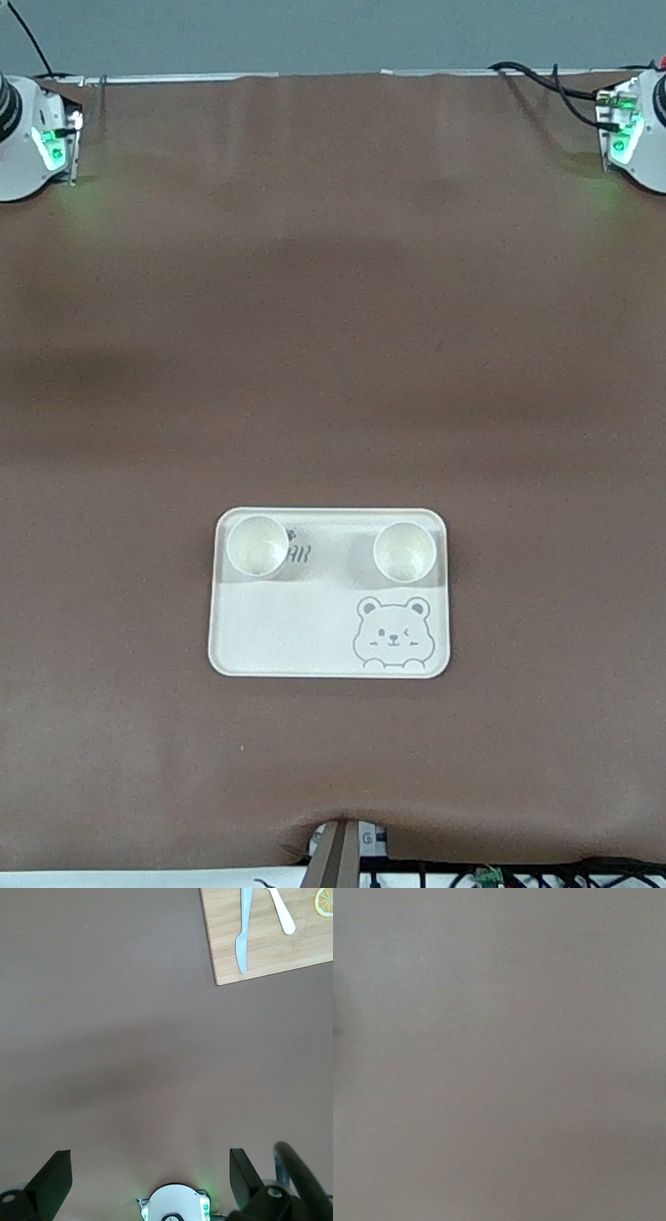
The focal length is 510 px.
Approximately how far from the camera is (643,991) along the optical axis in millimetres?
614

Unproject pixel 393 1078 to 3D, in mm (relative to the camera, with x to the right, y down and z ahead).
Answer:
(-134, 30, 641)

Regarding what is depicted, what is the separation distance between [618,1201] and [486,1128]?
19.3 cm

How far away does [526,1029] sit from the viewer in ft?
2.05

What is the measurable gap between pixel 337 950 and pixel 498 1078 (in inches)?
10.01

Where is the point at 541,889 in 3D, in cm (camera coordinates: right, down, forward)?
(5.0, -19.6, 60.8)

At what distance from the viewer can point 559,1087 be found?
631 millimetres

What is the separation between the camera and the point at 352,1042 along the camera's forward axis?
63.9 centimetres

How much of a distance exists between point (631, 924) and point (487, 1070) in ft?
0.81

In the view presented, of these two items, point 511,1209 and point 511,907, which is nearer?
point 511,907

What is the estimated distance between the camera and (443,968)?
24.55 inches

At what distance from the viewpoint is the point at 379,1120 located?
64.8 cm

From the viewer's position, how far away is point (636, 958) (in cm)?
61.1

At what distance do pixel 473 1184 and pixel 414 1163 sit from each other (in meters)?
0.08

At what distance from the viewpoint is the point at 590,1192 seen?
0.64 metres

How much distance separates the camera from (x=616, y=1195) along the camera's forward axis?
2.106ft

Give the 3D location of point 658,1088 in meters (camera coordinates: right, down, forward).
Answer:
(0.197, 0.042, 0.625)

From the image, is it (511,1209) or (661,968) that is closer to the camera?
(661,968)

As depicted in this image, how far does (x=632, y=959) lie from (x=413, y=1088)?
31.4 cm

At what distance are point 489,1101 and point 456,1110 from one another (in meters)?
0.04
